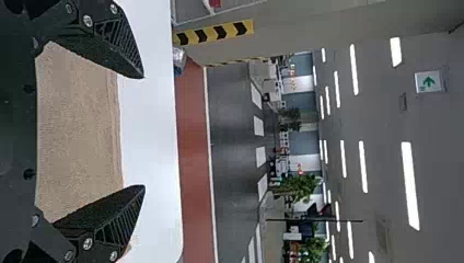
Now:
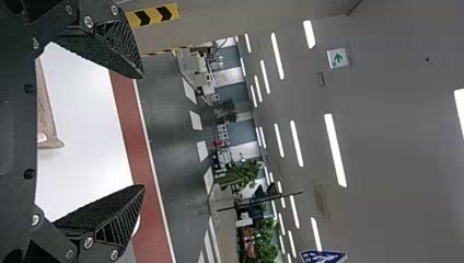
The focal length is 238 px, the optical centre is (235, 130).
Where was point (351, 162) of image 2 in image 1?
[429, 204]
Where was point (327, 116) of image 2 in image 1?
[405, 145]
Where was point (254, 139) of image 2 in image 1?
[316, 152]
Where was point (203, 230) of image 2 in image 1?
[248, 237]
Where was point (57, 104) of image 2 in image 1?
[125, 154]
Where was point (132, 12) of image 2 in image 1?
[211, 27]
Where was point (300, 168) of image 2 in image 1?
[363, 193]
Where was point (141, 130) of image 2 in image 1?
[205, 132]
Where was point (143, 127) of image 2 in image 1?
[207, 129]
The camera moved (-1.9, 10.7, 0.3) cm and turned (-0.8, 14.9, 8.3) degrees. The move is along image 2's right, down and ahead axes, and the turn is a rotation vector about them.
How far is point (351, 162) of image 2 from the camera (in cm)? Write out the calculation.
In image 1: (429, 204)
Lens distortion: small
With the camera's turn undone = (429, 204) rotated by (0.8, -14.9, -8.3) degrees = (349, 169)
Shift in y = 169 - 162 = 7 px, too small to triangulate
Depth by eye ≈ 358.1 cm
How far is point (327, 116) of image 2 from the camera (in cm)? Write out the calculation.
In image 1: (405, 145)
Lens distortion: small
With the camera's turn undone = (405, 145) rotated by (0.8, -14.9, -8.3) degrees = (325, 123)
Shift in y = 123 - 116 = 7 px, too small to triangulate
Depth by eye ≈ 400.5 cm
